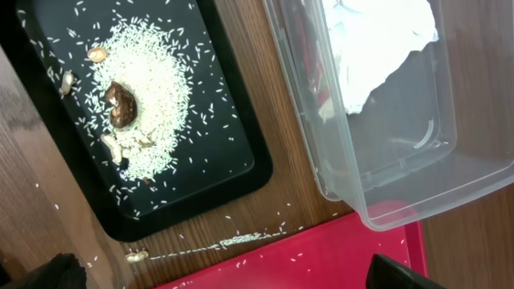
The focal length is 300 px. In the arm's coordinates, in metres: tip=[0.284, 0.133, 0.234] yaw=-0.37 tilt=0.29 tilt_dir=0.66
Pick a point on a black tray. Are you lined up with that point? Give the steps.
Black tray: pixel (207, 156)
Going straight down, the gripper lands at: (191, 148)
Gap right in the image ≈ 0.018 m
Gap up in the image ≈ -0.009 m
Image right, in the arm's axes = (cos(yaw), sin(yaw)) = (cos(-0.37), sin(-0.37)) = (0.932, -0.362)
Image up, in the arm's axes = (-sin(yaw), cos(yaw)) = (0.362, 0.932)
Move = gap right × image right + gap up × image up = 0.018 × (0.932, -0.362) + (-0.009) × (0.362, 0.932) = (0.014, -0.015) m
New position = tip + move = (0.284, 0.133) + (0.014, -0.015) = (0.298, 0.118) m
Distance to move = √(0.014² + (-0.015)²) = 0.021 m
Lined up (within 0.02 m)? 0.021 ≥ 0.02, so no
